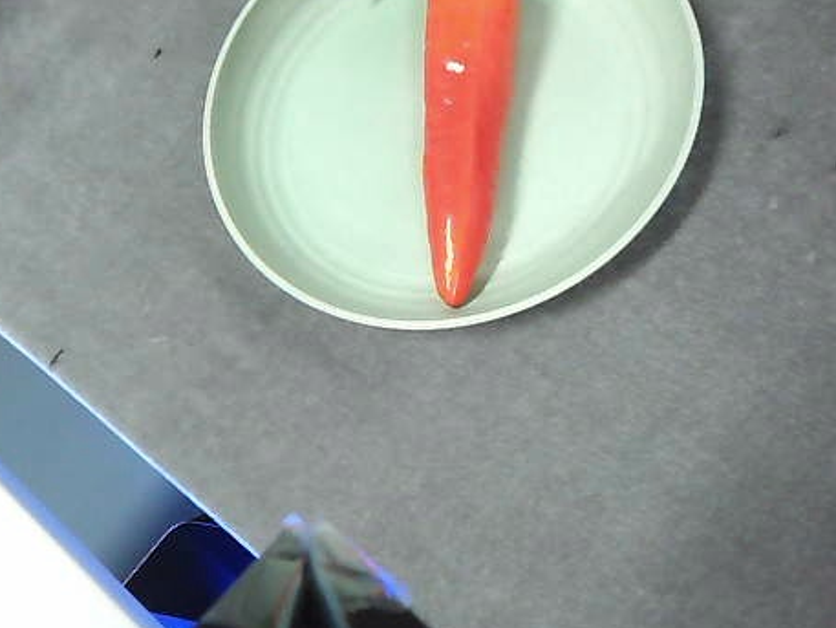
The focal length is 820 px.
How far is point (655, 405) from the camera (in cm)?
30.6
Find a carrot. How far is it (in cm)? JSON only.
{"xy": [467, 116], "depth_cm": 31.9}
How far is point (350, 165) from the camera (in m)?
0.363
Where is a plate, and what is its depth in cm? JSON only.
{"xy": [315, 154], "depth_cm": 37.0}
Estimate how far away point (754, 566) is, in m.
0.284
